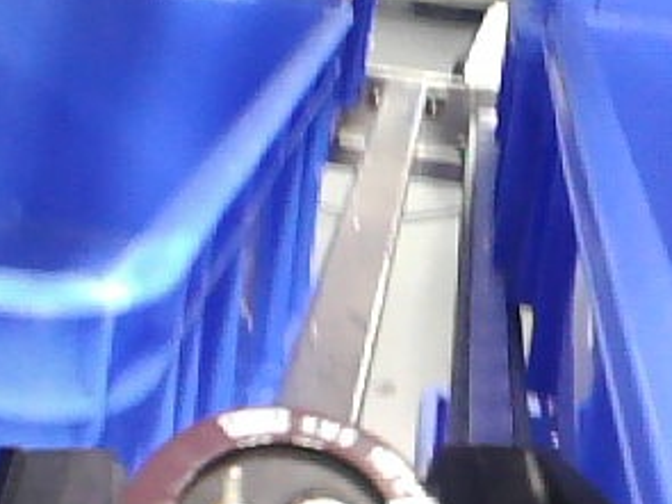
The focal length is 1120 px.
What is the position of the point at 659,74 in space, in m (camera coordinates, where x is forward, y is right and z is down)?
(0.603, 0.168, -0.093)

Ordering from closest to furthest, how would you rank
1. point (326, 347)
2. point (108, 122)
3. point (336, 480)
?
point (336, 480) → point (326, 347) → point (108, 122)

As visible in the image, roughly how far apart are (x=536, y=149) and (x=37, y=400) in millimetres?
439

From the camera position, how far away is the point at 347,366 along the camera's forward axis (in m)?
0.548

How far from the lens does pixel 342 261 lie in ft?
2.179

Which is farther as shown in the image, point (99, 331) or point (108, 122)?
point (108, 122)

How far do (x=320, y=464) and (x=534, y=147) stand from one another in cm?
56.3

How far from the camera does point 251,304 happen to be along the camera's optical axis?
18.22 inches

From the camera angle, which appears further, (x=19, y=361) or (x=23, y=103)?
(x=23, y=103)

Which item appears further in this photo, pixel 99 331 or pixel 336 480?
pixel 99 331

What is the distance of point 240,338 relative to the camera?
43.2cm

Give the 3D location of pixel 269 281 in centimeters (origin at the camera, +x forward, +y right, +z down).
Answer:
(50.8, -2.9, 1.3)

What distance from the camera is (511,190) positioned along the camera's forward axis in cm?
69.5

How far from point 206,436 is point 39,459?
15mm

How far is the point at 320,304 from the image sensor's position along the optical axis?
608 millimetres

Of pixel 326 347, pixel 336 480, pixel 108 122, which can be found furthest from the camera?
pixel 108 122

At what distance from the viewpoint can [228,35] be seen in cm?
62.7

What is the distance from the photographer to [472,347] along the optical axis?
658mm

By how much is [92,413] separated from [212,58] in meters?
0.406

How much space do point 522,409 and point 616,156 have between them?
244 millimetres

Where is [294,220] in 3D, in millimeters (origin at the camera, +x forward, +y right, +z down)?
(539, -19, -15)

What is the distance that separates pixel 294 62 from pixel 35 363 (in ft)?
0.864

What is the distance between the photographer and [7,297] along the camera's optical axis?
0.237 meters
